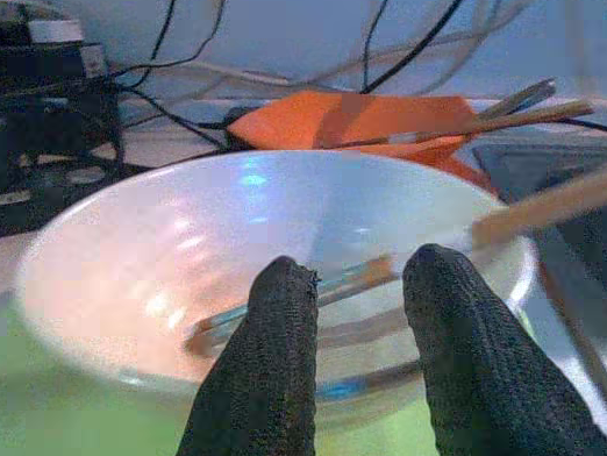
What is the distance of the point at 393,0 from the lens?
0.48 m

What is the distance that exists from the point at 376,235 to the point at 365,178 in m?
0.03

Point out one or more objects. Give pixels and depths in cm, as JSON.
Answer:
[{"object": "wooden-handled utensil", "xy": [555, 197], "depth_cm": 13.3}]

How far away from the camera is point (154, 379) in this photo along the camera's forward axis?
0.326ft

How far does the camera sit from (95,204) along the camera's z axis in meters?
0.19

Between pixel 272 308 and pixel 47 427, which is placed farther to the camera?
pixel 47 427

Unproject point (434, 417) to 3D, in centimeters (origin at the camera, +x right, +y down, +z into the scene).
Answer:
(2.2, 3.1, 7.4)

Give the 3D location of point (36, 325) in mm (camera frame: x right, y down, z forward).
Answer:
(-75, 27, 133)

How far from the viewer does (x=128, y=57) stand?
0.56 metres

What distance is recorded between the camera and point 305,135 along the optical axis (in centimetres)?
41.9

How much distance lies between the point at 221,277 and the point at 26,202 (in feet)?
0.73

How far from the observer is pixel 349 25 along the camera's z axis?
1.624ft

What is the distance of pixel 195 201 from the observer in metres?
0.22

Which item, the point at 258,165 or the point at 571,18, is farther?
the point at 571,18

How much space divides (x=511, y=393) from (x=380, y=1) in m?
0.49

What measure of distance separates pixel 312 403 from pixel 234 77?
1.697 ft

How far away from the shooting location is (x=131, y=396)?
10.0cm

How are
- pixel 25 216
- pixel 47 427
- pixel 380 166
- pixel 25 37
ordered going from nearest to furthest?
pixel 47 427 → pixel 380 166 → pixel 25 216 → pixel 25 37
